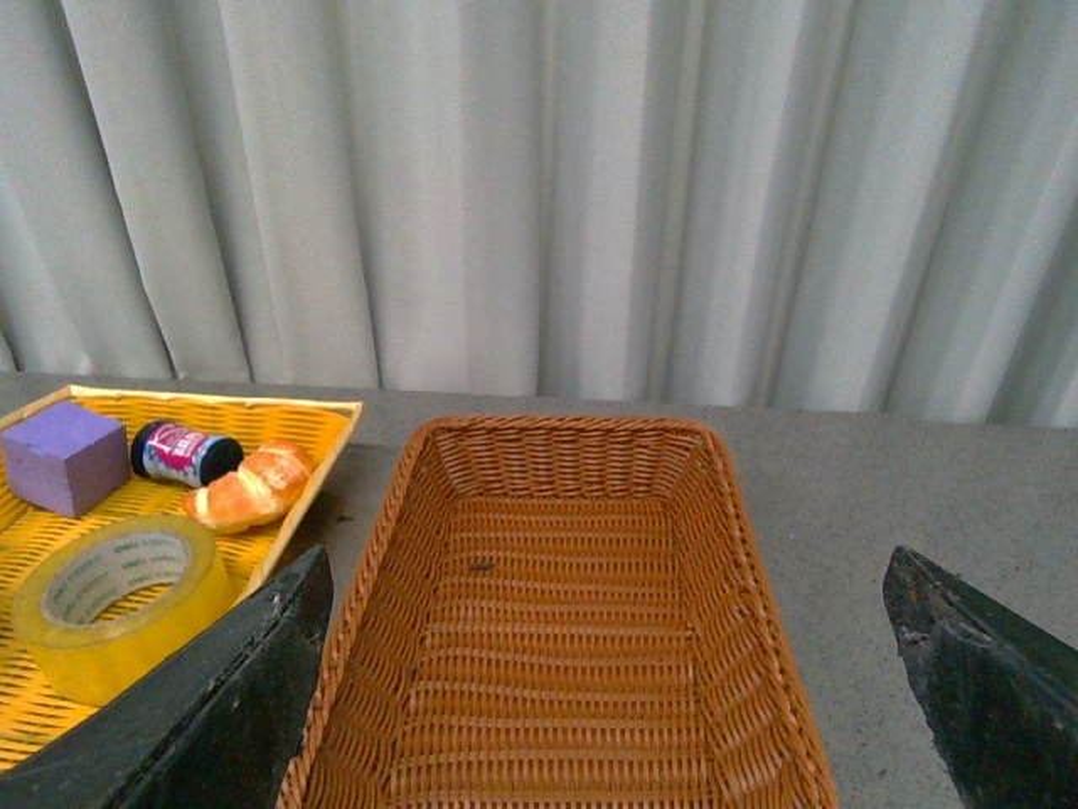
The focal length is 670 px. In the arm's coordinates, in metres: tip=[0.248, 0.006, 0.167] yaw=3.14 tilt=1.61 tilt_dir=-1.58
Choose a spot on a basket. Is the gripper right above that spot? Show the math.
Basket: at (560, 636)
Where the gripper would land: below the picture
Offset right in the picture ~ 0.001 m
Offset up in the picture ~ 0.232 m
Picture right, in the arm's axes = (cos(yaw), sin(yaw)) = (cos(3.14), sin(3.14)) = (-1.000, 0.002)
Picture up, in the arm's axes = (-sin(yaw), cos(yaw)) = (-0.002, -1.000)
Move = offset right * picture right + offset up * picture up = 0.001 * (-1.000, 0.002) + 0.232 * (-0.002, -1.000) = (-0.001, -0.232) m
Goal = tip + move = (0.248, 0.006) + (-0.001, -0.232) = (0.247, -0.226) m
Length of the move = sqrt((-0.001)**2 + (-0.232)**2) = 0.232 m
Lined up (within 0.02 m)? 0.232 >= 0.02, so no
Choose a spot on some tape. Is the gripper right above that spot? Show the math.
Tape: at (91, 661)
Where the gripper would land: below the picture
Offset right in the picture ~ -0.256 m
Offset up in the picture ~ 0.181 m
Picture right, in the arm's axes = (cos(yaw), sin(yaw)) = (cos(3.14), sin(3.14)) = (-1.000, 0.002)
Picture up, in the arm's axes = (-sin(yaw), cos(yaw)) = (-0.002, -1.000)
Move = offset right * picture right + offset up * picture up = -0.256 * (-1.000, 0.002) + 0.181 * (-0.002, -1.000) = (0.256, -0.182) m
Goal = tip + move = (0.248, 0.006) + (0.256, -0.182) = (0.504, -0.176) m
Length of the move = sqrt(0.256**2 + (-0.182)**2) = 0.314 m
Lined up (within 0.02 m)? 0.314 >= 0.02, so no
